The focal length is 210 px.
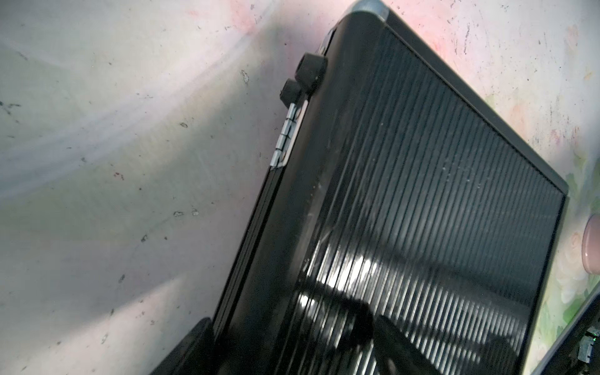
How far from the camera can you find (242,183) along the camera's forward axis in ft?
0.43

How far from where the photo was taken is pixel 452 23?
0.19m

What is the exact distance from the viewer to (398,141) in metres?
0.10

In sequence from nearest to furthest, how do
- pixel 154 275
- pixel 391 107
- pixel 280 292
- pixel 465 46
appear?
pixel 280 292, pixel 391 107, pixel 154 275, pixel 465 46

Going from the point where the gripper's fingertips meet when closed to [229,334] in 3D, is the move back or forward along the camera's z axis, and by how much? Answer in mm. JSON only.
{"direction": "back", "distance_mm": 20}

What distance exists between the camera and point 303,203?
0.259 feet

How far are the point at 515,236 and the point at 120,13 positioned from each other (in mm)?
256

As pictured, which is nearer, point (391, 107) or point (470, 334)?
point (391, 107)

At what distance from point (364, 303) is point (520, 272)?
138 mm

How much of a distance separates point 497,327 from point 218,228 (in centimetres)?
18.8

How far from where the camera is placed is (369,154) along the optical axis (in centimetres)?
9.1

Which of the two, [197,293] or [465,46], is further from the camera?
[465,46]

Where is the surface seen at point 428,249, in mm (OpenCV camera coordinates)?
(68, 27, 108)

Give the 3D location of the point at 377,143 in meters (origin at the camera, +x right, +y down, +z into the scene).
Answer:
(0.036, -0.020, 0.093)

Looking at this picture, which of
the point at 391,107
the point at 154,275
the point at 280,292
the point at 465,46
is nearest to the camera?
the point at 280,292

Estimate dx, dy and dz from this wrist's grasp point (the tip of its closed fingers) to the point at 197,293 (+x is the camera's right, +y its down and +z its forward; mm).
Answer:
(-59, 5, 28)

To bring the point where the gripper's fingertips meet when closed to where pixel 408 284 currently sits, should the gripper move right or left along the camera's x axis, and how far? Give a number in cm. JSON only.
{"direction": "right", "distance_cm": 5.4}

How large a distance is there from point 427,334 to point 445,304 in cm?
1.9

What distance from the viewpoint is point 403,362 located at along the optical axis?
0.229 ft

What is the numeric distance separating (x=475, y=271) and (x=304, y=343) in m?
0.11

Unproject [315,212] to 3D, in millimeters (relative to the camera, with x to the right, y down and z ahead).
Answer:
(7, 7, 80)

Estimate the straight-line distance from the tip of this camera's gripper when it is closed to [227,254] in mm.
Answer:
56

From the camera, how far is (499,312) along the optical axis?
13.6cm

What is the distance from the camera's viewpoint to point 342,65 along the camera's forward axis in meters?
0.09

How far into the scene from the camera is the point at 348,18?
0.09 meters

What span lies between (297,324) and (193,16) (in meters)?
0.15

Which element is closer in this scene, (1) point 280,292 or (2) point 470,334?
(1) point 280,292
